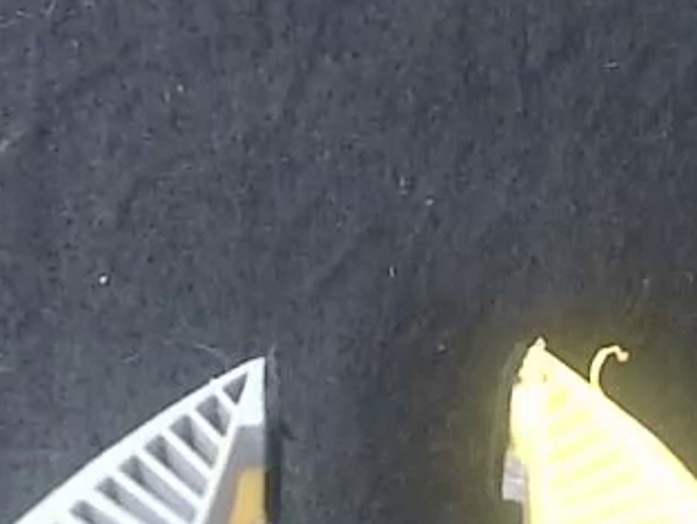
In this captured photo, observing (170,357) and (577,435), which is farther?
(170,357)

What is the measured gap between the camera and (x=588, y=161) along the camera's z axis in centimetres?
15.4

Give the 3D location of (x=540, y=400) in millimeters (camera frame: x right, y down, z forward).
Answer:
(23, 16, 120)

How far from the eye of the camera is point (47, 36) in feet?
0.545

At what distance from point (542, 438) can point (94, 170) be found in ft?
0.281

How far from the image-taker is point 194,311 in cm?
15.7

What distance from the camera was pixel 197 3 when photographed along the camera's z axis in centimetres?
16.4

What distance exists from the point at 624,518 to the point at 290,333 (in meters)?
0.067

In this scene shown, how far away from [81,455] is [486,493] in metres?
0.061

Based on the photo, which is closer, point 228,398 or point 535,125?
point 228,398

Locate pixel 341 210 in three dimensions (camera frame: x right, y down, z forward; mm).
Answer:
(-1, -8, 157)

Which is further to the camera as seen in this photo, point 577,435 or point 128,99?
point 128,99

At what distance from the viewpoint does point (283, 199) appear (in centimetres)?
15.8

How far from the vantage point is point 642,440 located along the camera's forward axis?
0.111 meters

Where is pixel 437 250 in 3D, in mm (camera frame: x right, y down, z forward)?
(14, -2, 155)

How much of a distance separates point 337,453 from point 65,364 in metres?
0.044

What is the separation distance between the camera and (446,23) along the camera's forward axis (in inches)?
6.29

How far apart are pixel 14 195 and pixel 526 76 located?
8.3 cm

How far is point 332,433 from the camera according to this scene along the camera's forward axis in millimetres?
153

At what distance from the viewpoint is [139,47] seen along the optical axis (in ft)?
0.539
